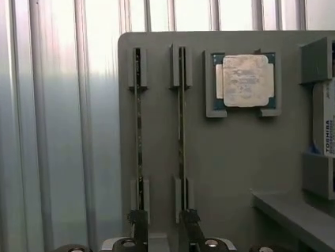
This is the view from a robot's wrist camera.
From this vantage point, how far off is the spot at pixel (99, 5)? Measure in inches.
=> 10.6
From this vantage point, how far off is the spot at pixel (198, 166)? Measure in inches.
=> 10.7
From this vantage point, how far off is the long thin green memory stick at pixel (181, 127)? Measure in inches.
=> 10.4
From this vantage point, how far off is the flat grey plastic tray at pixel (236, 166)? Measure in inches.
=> 10.9
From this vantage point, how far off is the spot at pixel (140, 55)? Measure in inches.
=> 9.6
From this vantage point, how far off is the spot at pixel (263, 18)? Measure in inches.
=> 11.1
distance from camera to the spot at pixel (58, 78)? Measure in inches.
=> 10.6
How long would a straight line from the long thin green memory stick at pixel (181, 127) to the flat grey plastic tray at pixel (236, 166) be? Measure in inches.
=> 2.4
